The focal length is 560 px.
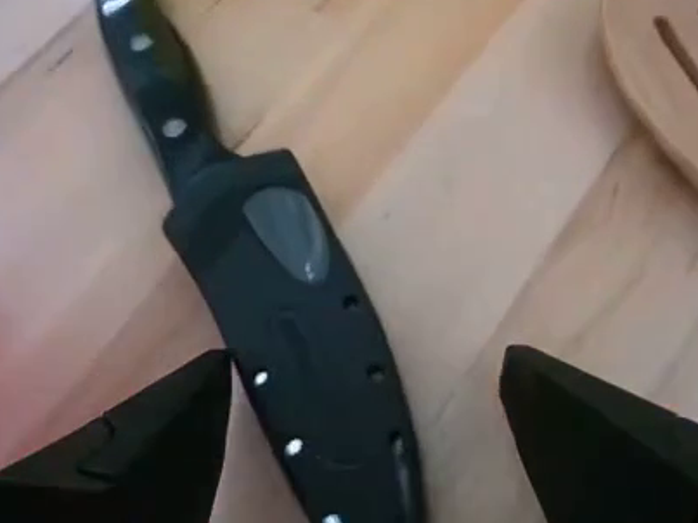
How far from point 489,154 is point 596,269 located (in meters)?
0.037

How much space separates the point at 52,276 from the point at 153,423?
0.086 metres

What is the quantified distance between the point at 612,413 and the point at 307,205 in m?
0.070

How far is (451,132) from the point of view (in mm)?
142

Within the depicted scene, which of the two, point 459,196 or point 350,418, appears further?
point 459,196

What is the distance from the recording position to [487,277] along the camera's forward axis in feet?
0.402

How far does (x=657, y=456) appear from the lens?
2.66 inches

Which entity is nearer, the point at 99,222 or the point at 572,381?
the point at 572,381

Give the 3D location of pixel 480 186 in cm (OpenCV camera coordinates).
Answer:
(3.1, -1.8, 13.4)

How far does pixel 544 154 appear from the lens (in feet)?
0.444

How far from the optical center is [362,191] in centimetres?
13.8

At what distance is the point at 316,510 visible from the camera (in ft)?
0.310

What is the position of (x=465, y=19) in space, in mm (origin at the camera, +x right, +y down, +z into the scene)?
(33, -68, 161)

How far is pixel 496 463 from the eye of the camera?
0.105 metres

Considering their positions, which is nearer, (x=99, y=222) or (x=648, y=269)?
(x=648, y=269)

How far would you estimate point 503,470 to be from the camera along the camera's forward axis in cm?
10.4

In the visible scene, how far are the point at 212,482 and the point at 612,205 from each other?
0.101 metres

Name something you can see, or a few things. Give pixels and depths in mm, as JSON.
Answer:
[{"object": "black-handled knife", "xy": [286, 335], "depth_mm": 109}]
